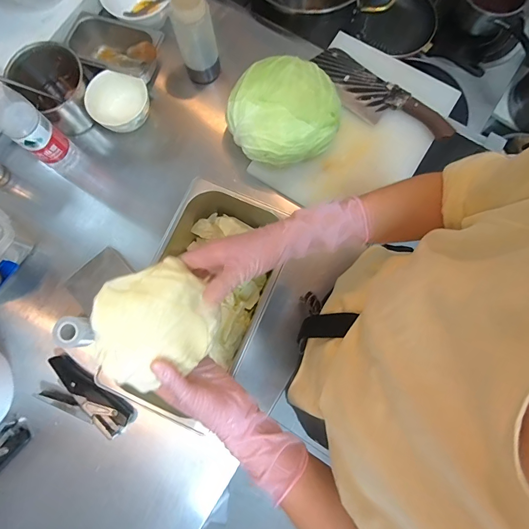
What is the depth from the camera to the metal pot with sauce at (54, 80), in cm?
68.1
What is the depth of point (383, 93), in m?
0.661
